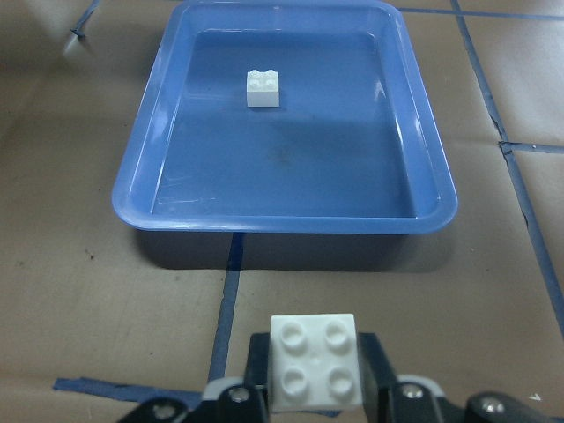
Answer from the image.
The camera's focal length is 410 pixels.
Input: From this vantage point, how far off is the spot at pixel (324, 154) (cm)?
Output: It's about 38.0cm away.
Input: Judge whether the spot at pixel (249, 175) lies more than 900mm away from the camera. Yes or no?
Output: No
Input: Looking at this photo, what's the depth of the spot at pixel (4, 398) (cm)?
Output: 25.5cm or so.
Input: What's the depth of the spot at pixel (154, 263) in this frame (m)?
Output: The depth is 0.312m.
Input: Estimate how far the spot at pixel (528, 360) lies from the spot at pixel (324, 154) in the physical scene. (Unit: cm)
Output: Looks like 22.5cm.
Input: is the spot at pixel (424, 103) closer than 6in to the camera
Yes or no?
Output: No
